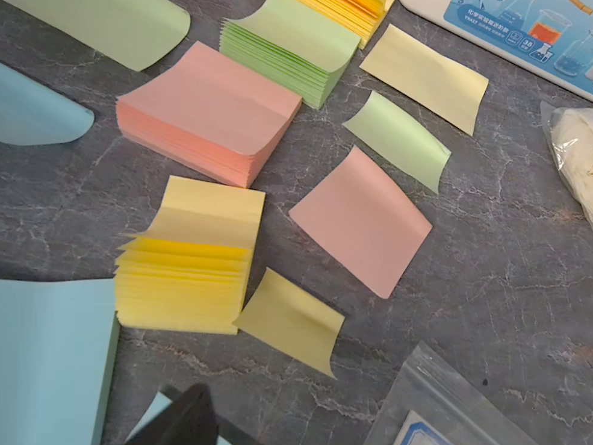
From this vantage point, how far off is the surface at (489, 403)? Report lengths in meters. 0.239 m.
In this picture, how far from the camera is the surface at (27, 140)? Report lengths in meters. 0.279 m.
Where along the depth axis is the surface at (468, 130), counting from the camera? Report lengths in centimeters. 31.8 cm.
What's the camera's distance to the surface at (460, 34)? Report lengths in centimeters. 34.8 cm.
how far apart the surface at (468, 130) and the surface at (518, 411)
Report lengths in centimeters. 20.0 cm.
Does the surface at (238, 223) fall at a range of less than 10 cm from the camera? Nope.
